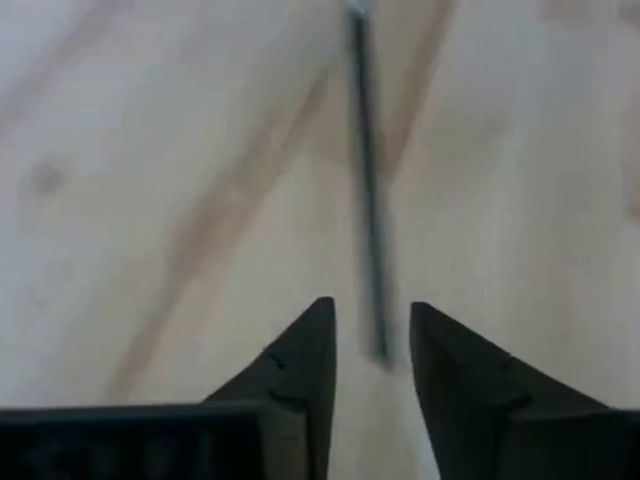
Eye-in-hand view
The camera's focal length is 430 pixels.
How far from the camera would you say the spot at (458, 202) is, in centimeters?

16.5 centimeters.

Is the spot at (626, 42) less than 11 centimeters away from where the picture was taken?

No.

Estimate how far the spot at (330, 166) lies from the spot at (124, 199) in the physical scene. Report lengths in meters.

0.079 meters.

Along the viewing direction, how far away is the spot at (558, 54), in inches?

8.2 inches.

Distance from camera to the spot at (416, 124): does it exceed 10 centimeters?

Yes.

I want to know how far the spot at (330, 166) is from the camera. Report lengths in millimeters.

174 millimeters.

